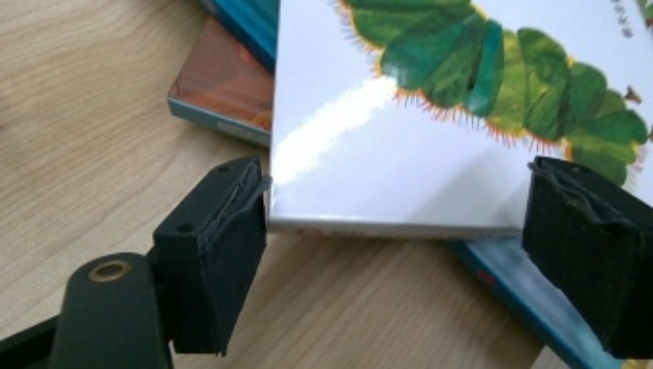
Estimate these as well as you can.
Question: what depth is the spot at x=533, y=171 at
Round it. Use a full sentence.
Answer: Relative to the camera, the spot at x=533, y=171 sits at a depth of 9 centimeters.

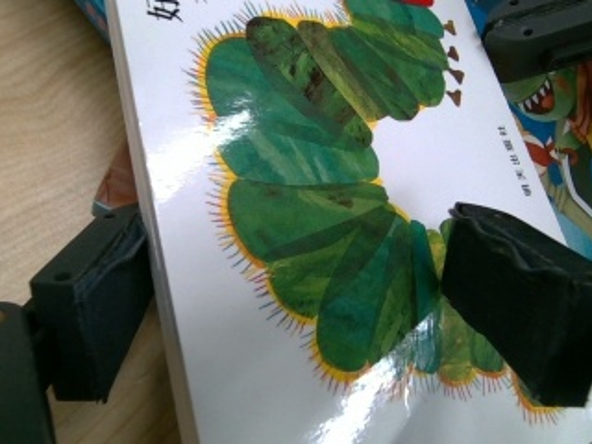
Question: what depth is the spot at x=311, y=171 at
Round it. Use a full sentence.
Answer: Relative to the camera, the spot at x=311, y=171 sits at a depth of 9 centimeters.

